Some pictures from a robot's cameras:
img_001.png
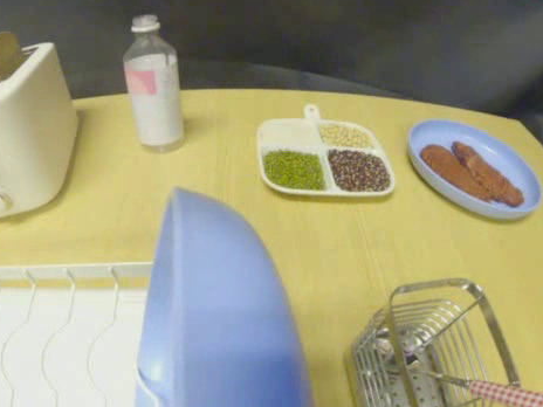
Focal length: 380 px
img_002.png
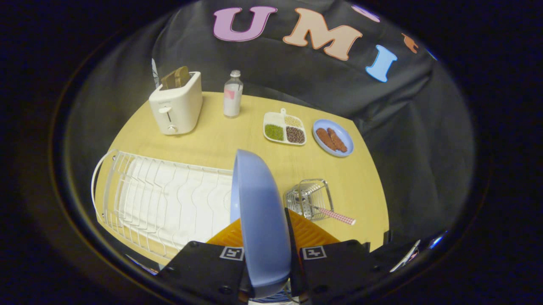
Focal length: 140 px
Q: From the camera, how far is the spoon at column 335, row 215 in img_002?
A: 225 millimeters
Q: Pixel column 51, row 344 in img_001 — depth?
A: 263 millimeters
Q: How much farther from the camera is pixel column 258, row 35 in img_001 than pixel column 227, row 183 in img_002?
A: 337 millimeters
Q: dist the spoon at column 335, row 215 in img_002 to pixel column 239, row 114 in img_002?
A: 480 millimeters
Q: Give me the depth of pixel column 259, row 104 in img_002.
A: 558 millimeters
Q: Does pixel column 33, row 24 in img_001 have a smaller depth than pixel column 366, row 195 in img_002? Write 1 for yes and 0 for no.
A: 0
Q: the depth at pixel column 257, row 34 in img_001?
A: 673 millimeters
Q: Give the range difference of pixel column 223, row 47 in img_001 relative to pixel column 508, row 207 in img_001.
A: 256 millimeters
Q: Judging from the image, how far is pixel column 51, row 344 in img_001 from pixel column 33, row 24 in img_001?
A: 679 millimeters
